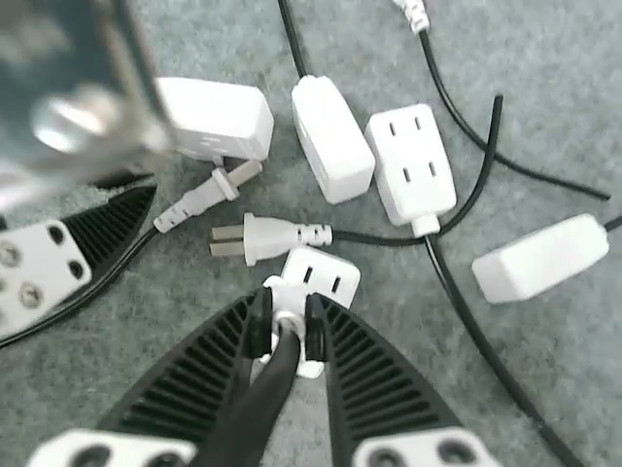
Depth check: is the spot at (594, 233) in front of the spot at (465, 446) from the camera's point of view?
(a) Yes
(b) No
(b) No
How much is the distance from the spot at (579, 97) to the spot at (465, 446)?
(a) 10.7 cm
(b) 21.6 cm
(b) 21.6 cm
From where this photo was taken, how far away is the spot at (401, 330)?
(a) 19.9 cm
(b) 13.9 cm
(a) 19.9 cm
Work out how far the spot at (579, 97) is from the camera's viewpoint.
(a) 6.2 cm
(b) 11.9 cm
(c) 22.8 cm
(c) 22.8 cm
Compared with the spot at (414, 319), is the spot at (173, 372) closer to the camera?
(a) No
(b) Yes
(b) Yes
Determine whether the spot at (538, 402) is positioned at a distance of less than 13 cm from the camera.
(a) No
(b) Yes
(a) No
Measure how far the spot at (594, 233) and the spot at (538, 402) are from each other.
(a) 28.1 cm
(b) 4.2 cm
(c) 7.9 cm
(d) 14.9 cm
(c) 7.9 cm
